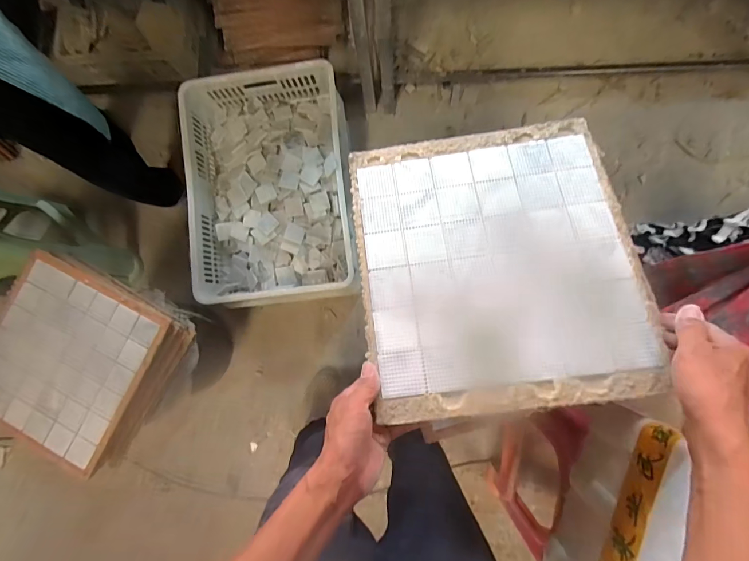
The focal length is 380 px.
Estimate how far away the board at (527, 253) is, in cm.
44.1
